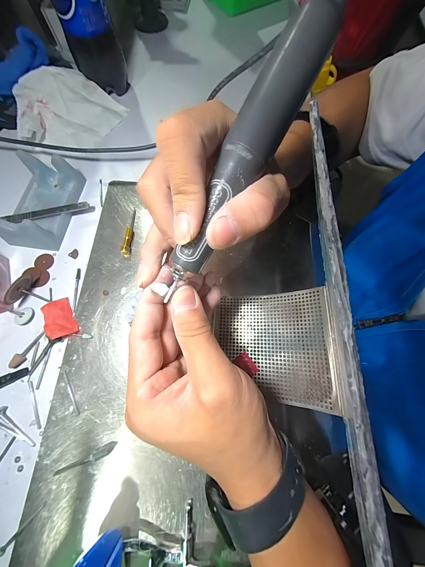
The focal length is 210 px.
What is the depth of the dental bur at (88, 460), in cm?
18.1
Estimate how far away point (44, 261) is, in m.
0.24
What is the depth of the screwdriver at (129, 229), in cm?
25.1
